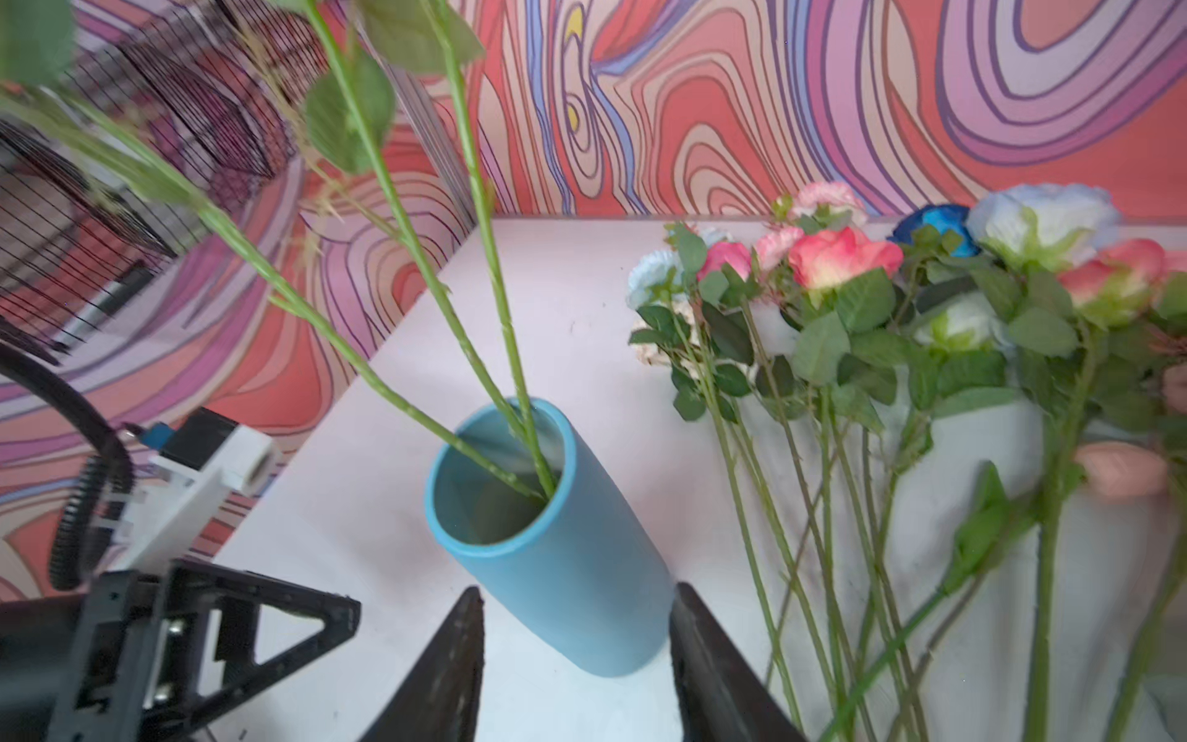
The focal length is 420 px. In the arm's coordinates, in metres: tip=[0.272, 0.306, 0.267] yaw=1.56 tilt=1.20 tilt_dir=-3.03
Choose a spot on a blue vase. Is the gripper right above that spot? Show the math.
Blue vase: pixel (566, 560)
Spot straight below the gripper: (689, 708)
Gap right in the picture ≈ -0.027 m
Gap up in the picture ≈ 0.035 m
Picture right, in the arm's axes = (cos(yaw), sin(yaw)) = (cos(1.56), sin(1.56)) = (0.011, 1.000)
Picture up, in the arm's axes = (-sin(yaw), cos(yaw)) = (-1.000, 0.011)
Move = gap right · picture right + gap up · picture up = -0.027 · (0.011, 1.000) + 0.035 · (-1.000, 0.011) = (-0.035, -0.027) m
Target = tip + move = (0.272, 0.306) + (-0.035, -0.027) = (0.237, 0.279) m
Length of the move = √((-0.035)² + (-0.027)²) = 0.044 m
Lined up (within 0.02 m)? 0.044 ≥ 0.02, so no
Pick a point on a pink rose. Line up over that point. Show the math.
Pink rose: pixel (830, 258)
Spot straight below the gripper: (689, 708)
Gap right in the picture ≈ 0.183 m
Gap up in the picture ≈ 0.296 m
Picture right, in the arm's axes = (cos(yaw), sin(yaw)) = (cos(1.56), sin(1.56)) = (0.011, 1.000)
Picture up, in the arm's axes = (-sin(yaw), cos(yaw)) = (-1.000, 0.011)
Move = gap right · picture right + gap up · picture up = 0.183 · (0.011, 1.000) + 0.296 · (-1.000, 0.011) = (-0.294, 0.186) m
Target = tip + move = (0.272, 0.306) + (-0.294, 0.186) = (-0.022, 0.492) m
Length of the move = √((-0.294)² + 0.186²) = 0.348 m
Lined up already (within 0.02 m)? 0.348 ≥ 0.02, so no
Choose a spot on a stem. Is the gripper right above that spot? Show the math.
Stem: pixel (1032, 707)
Spot straight below the gripper: (689, 708)
Gap right in the picture ≈ 0.187 m
Gap up in the picture ≈ -0.001 m
Picture right, in the arm's axes = (cos(yaw), sin(yaw)) = (cos(1.56), sin(1.56)) = (0.011, 1.000)
Picture up, in the arm's axes = (-sin(yaw), cos(yaw)) = (-1.000, 0.011)
Move = gap right · picture right + gap up · picture up = 0.187 · (0.011, 1.000) + (-0.001) · (-1.000, 0.011) = (0.003, 0.187) m
Target = tip + move = (0.272, 0.306) + (0.003, 0.187) = (0.275, 0.493) m
Length of the move = √(0.003² + 0.187²) = 0.187 m
Lined up (within 0.02 m)? 0.187 ≥ 0.02, so no
